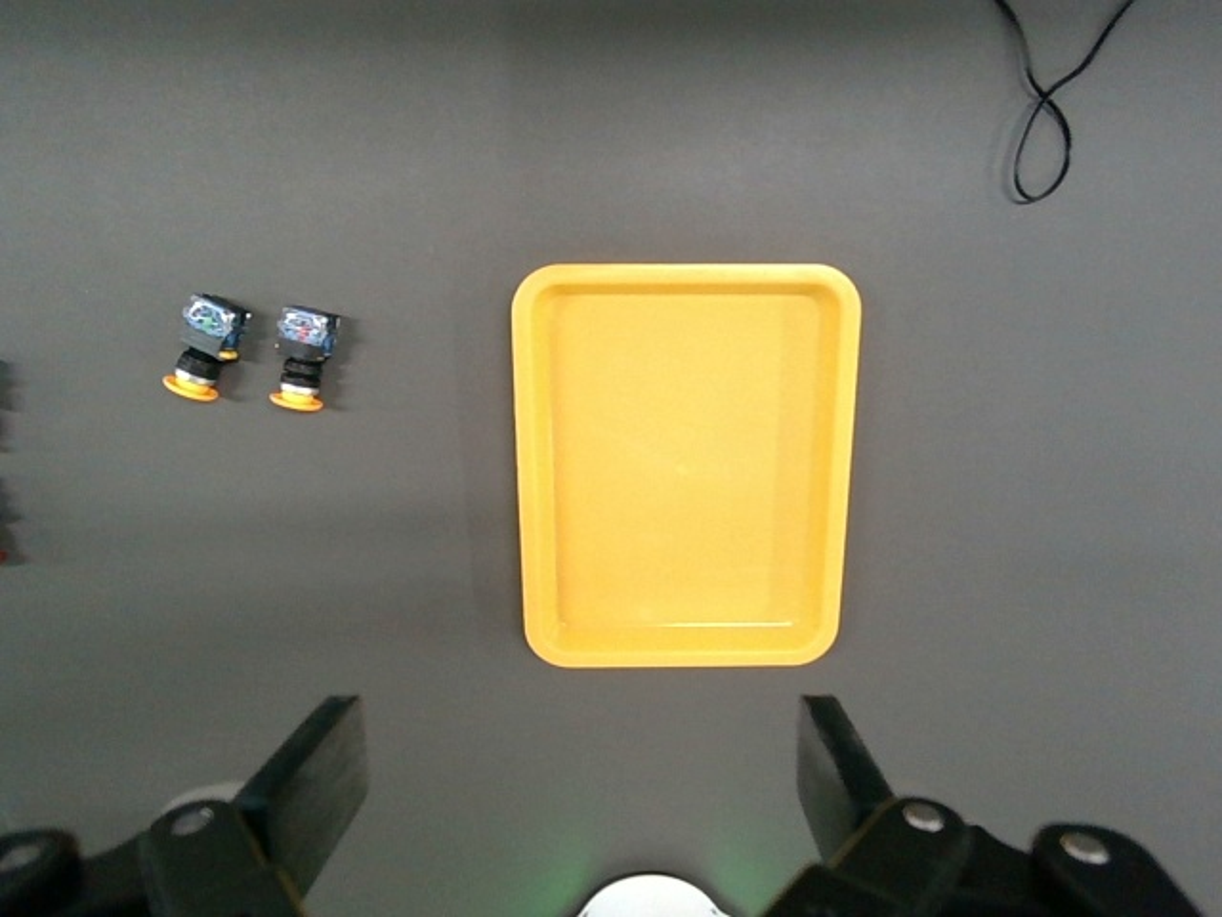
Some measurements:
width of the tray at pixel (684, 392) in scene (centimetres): 26
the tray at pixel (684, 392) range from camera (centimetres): 60
